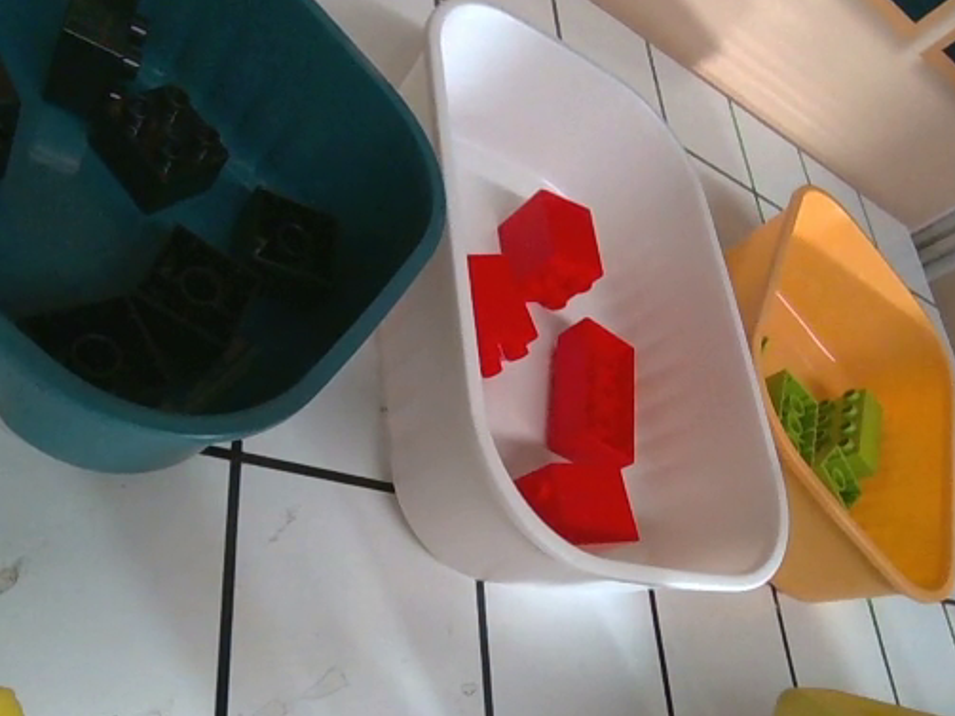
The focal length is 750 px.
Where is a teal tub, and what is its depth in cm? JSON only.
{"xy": [308, 114], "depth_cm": 26.4}
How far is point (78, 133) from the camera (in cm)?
25.2
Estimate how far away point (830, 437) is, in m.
0.448
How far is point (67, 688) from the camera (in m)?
0.195
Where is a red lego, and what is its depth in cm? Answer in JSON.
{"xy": [549, 242], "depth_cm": 32.9}
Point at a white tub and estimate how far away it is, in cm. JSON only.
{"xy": [521, 114], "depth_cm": 36.0}
